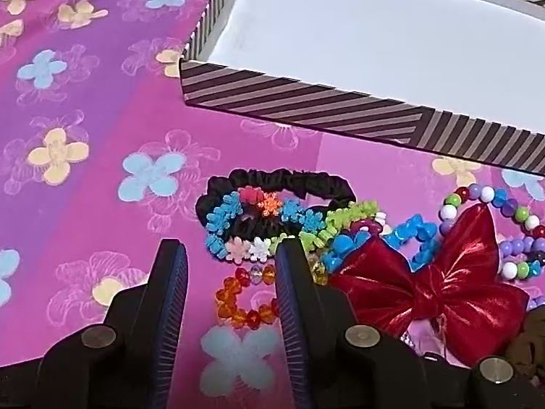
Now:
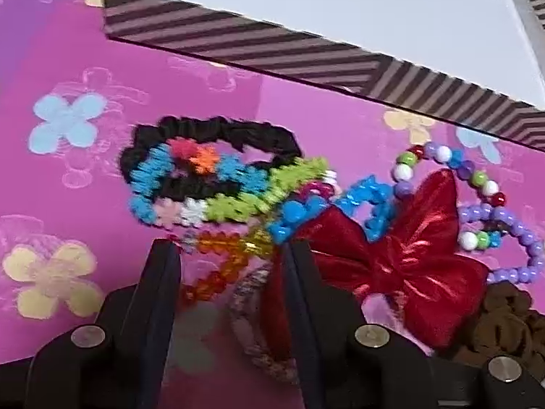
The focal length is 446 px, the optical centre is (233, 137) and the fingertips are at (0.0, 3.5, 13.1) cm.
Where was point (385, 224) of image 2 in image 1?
[429, 257]
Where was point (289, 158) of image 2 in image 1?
[344, 203]
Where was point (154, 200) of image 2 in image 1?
[226, 238]
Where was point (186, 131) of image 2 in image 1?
[254, 181]
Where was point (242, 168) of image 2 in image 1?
[302, 211]
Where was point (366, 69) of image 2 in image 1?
[412, 121]
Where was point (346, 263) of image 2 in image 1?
[391, 289]
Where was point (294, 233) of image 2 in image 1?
[343, 262]
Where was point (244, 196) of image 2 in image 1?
[304, 235]
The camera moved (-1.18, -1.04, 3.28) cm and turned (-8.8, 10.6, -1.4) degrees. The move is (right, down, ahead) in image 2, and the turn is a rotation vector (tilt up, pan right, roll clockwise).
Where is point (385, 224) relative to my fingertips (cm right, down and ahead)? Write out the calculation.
In image 1: (429, 257)
Lens distortion: too large to triangulate
Estimated depth ~ 19.8 cm
Right of the camera ~ 7.1 cm
Down from the camera ~ 4.1 cm
Offset = (right, down, depth) - fingertips = (7.1, 4.1, 19.8) - (0.0, 3.5, 13.1) = (7.1, 0.6, 6.7) cm
Between the fingers? no
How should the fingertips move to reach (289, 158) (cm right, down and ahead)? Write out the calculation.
In image 1: (344, 203)
Lens distortion: small
With the camera's turn undone = (344, 203) rotated by (8.8, -10.6, 1.4) degrees = (258, 135)
Disparity in x = 258 - 289 = -31 px
Pixels from centre = 258 - 233 = 25 px
Depth = (focal length * move right - pixels from centre * move ahead) / disparity = (446 * (-1.18) - 25 * 3.28) / (-31) = (-526.28 - 82) / (-31) = -608.28 / (-31) = 19.6 cm
Right of the camera = (x - centre x) * depth / focal length = (289 - 233) * 19.6 / 446 = 2.5 cm
Down from the camera = (y - centre y) * depth / focal length = (158 - 137) * 19.6 / 446 = 0.9 cm
Offset = (right, down, depth) - fingertips = (2.5, 0.9, 19.6) - (0.0, 3.5, 13.1) = (2.5, -2.6, 6.5) cm
Between the fingers? no
